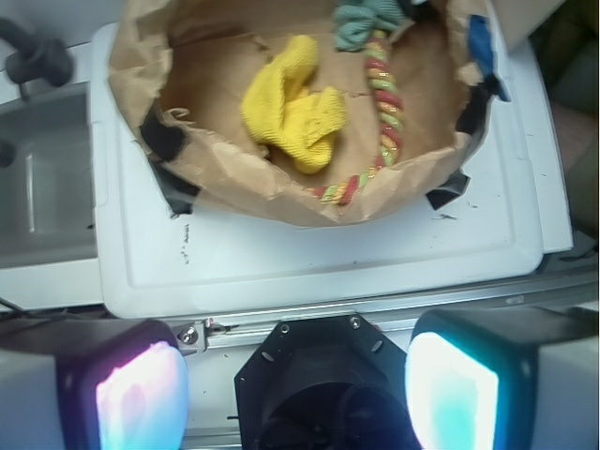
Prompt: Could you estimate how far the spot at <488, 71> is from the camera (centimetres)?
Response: 16.4cm.

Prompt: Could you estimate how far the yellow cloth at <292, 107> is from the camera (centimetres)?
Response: 25.7cm.

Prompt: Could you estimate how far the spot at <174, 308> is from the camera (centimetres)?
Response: 28.0cm.

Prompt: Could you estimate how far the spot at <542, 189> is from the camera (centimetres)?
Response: 27.9cm.

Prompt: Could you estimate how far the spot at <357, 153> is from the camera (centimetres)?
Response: 27.3cm.

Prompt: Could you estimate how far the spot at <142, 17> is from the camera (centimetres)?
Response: 18.0cm.

